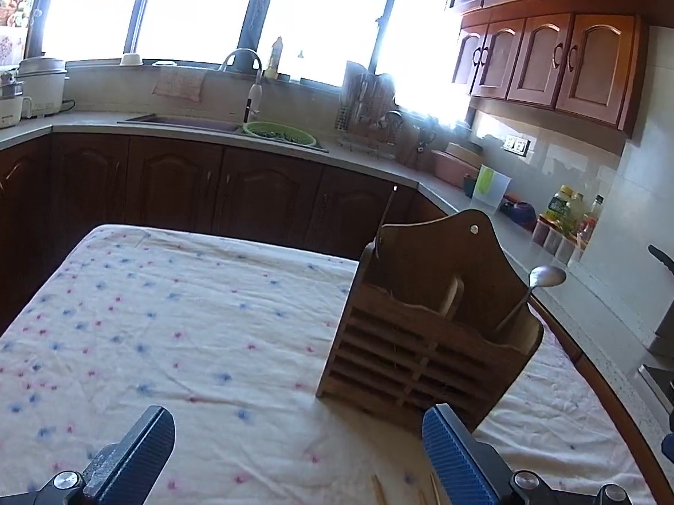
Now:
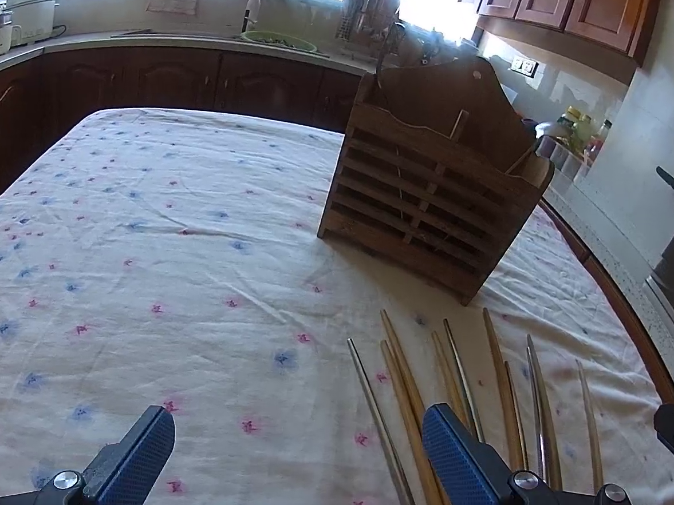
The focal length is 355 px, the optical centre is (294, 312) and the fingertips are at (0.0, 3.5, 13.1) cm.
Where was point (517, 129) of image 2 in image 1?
[511, 283]
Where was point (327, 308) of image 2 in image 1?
[323, 479]
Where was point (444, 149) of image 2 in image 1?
[437, 327]
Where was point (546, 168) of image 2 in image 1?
[536, 329]
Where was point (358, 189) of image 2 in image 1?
[355, 360]
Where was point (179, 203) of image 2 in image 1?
[185, 362]
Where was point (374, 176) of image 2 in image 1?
[371, 350]
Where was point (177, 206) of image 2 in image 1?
[183, 366]
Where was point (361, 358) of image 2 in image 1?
out of view
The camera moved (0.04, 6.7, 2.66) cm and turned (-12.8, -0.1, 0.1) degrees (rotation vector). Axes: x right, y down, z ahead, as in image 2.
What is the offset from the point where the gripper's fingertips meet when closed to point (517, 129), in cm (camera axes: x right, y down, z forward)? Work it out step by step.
In image 1: (511, 283)
Lens distortion: too large to triangulate
Depth ≈ 21.4 cm
Right of the camera ≈ 17.9 cm
Down from the camera ≈ -14.7 cm
Offset = (right, down, depth) - fingertips = (17.9, -14.7, 21.4) - (0.0, 3.5, 13.1) = (17.9, -18.2, 8.3) cm
Between the fingers? no
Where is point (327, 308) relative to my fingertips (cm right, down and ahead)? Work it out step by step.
In image 1: (323, 479)
Lens distortion: too large to triangulate
Depth ≈ 22.7 cm
Right of the camera = (x - centre x) × depth / focal length = (327 - 294) × 22.7 / 355 = 2.1 cm
Down from the camera = (y - centre y) × depth / focal length = (308 - 312) × 22.7 / 355 = -0.3 cm
Offset = (right, down, depth) - fingertips = (2.1, -0.3, 22.7) - (0.0, 3.5, 13.1) = (2.1, -3.8, 9.6) cm
Between the fingers? no
